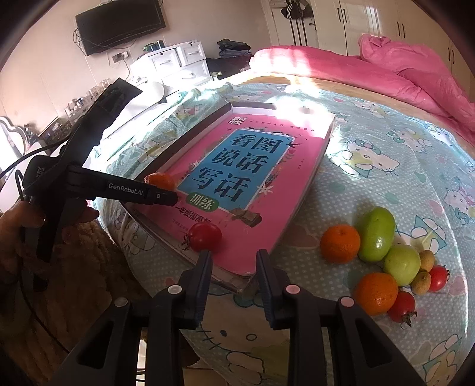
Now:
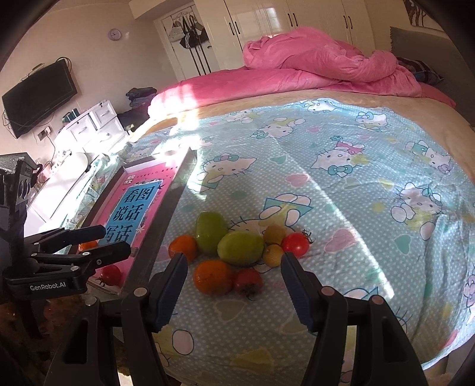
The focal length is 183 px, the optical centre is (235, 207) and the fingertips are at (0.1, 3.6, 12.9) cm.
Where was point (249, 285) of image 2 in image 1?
[409, 312]
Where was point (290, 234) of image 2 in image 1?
[437, 266]
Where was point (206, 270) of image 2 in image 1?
[386, 287]
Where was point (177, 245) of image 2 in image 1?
[347, 239]
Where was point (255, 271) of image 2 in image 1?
[412, 297]
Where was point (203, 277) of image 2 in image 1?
[382, 296]
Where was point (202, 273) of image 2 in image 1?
[383, 290]
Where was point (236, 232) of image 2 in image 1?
[407, 247]
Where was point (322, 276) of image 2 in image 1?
[444, 316]
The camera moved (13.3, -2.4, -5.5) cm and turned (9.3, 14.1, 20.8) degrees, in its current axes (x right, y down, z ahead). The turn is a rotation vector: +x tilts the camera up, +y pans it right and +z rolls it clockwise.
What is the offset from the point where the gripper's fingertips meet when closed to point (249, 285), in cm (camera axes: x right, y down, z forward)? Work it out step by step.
Same point in image 1: (409, 312)
Lens distortion: too large to triangulate
Depth ≈ 15.7 cm
Right of the camera ≈ 1.3 cm
Down from the camera ≈ 7.1 cm
From the fingertips = (right, down, depth) - fingertips = (1.3, 7.1, 15.7) - (0.1, 3.6, 12.9) = (1.2, 3.5, 2.8) cm
Would closing now pinch that exact spot? no
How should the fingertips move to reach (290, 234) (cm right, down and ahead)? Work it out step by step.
Same point in image 1: (437, 266)
Lens distortion: too large to triangulate
Depth ≈ 18.6 cm
Right of the camera ≈ 5.8 cm
Down from the camera ≈ 2.8 cm
From the fingertips = (right, down, depth) - fingertips = (5.8, 2.8, 18.6) - (0.1, 3.6, 12.9) = (5.7, -0.8, 5.7) cm
Would closing now pinch that exact spot? no
